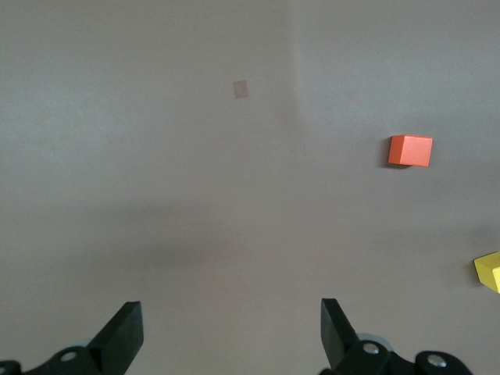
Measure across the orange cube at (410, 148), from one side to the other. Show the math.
True span ≈ 5.0 cm
Edges: (408, 164), (412, 134)
Span in the image = √((412 - 408)² + (164 - 134)²) = 30 px
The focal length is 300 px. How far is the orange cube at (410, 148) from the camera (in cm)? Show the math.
Depth = focal length · true span / span in the image = 300 · 5.0 / 30 = 50.0 cm
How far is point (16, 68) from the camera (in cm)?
53.8
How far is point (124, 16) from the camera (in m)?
0.524
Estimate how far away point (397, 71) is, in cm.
52.9
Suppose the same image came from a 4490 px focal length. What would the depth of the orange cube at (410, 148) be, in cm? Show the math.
Depth = focal length · true span / span in the image = 4490 · 5.0 / 30 = 748.3 cm
